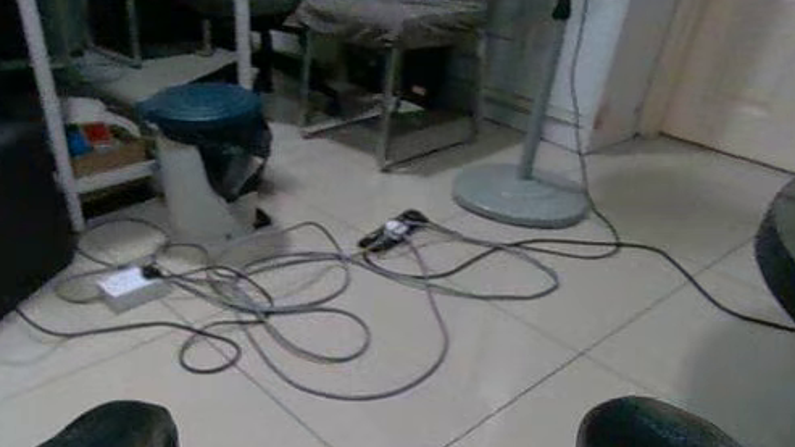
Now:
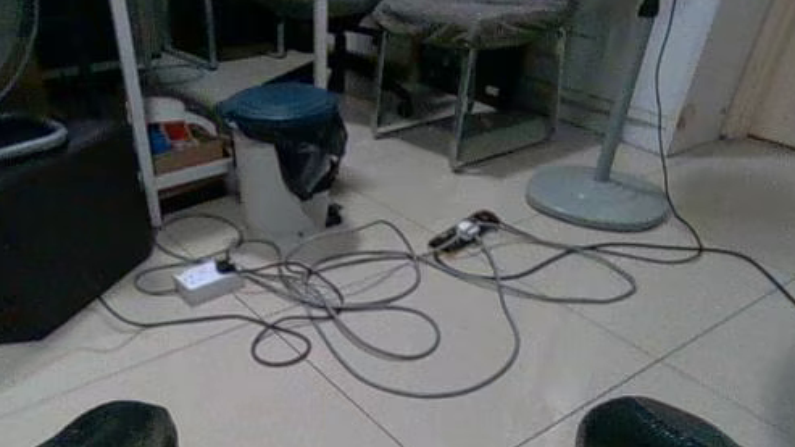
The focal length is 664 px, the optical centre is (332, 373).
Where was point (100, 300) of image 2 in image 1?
[18, 311]
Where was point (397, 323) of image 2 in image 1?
[328, 325]
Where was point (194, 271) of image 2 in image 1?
[118, 278]
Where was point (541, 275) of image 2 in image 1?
[468, 273]
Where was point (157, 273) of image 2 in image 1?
[79, 280]
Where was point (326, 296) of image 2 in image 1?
[255, 299]
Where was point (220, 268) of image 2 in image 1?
[145, 274]
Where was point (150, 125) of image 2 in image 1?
[68, 126]
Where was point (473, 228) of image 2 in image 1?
[401, 227]
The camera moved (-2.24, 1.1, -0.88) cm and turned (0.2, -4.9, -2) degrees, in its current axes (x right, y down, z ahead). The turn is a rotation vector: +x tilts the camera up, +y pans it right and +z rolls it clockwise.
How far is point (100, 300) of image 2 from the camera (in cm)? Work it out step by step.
Same point in image 1: (18, 311)
Lens distortion: small
With the camera's turn undone = (18, 311) rotated by (-0.2, 4.9, 2) degrees = (87, 306)
Parallax in x = 87 - 100 = -13 px
Pixels from centre = 87 - 332 = -245 px
Depth = (focal length * move right - pixels from centre * move ahead) / parallax = (664 * (-2.24) - (-245) * (-0.88)) / (-13) = (-1487.36 - 215.6) / (-13) = -1702.96 / (-13) = 131.0 cm
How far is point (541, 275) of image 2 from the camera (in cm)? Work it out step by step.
Same point in image 1: (468, 273)
Lens distortion: small
With the camera's turn undone = (468, 273) rotated by (-0.2, 4.9, 2) degrees = (532, 279)
Parallax in x = 532 - 541 = -9 px, too small to triangulate
Depth by eye ~ 146.8 cm
